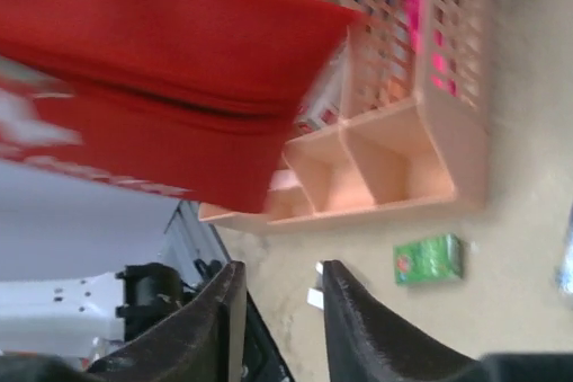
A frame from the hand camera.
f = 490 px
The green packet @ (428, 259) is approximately 3 cm in width.
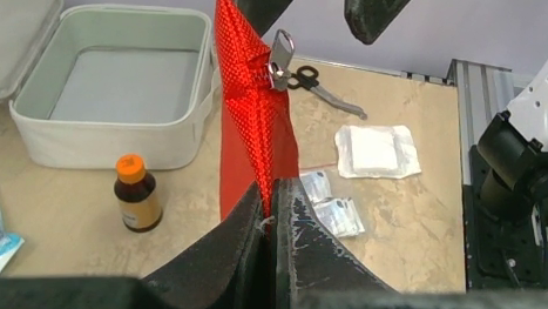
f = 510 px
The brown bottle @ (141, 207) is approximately 4 cm in width.
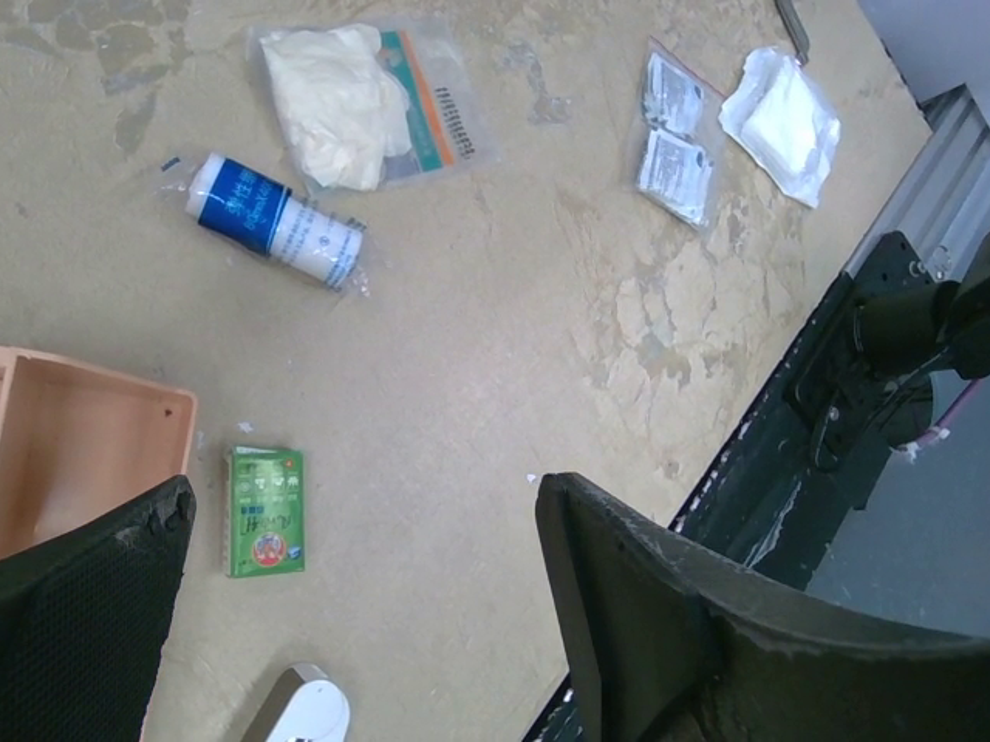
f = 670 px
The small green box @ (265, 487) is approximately 3 cm in width.
